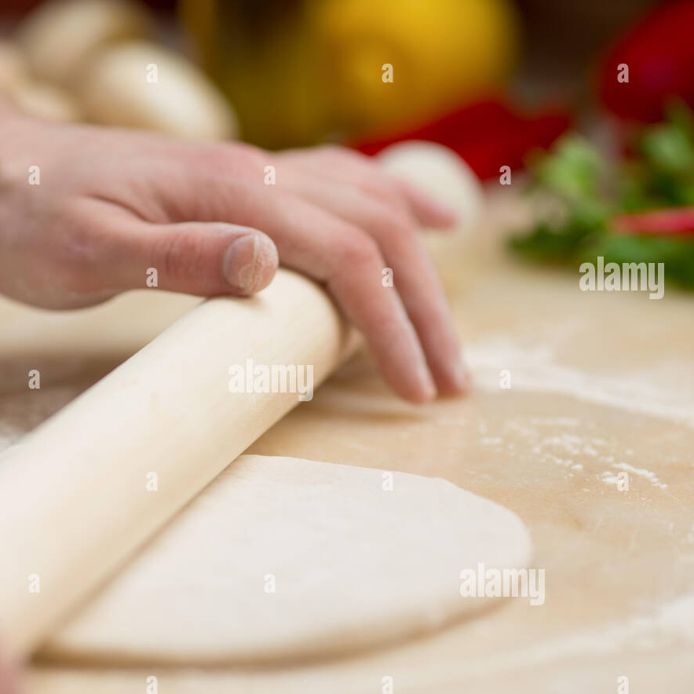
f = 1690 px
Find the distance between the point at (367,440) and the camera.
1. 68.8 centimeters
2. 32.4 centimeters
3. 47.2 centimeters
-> 1
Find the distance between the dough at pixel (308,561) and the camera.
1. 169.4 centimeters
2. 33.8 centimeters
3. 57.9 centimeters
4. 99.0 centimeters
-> 3
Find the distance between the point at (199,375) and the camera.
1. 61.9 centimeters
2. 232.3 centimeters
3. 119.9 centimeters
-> 1
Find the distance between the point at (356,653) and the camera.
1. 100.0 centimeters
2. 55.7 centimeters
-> 2
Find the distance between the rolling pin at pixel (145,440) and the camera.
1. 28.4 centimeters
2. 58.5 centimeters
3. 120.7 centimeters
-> 2
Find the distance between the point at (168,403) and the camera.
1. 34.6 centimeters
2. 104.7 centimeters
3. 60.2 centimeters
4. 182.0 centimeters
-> 3
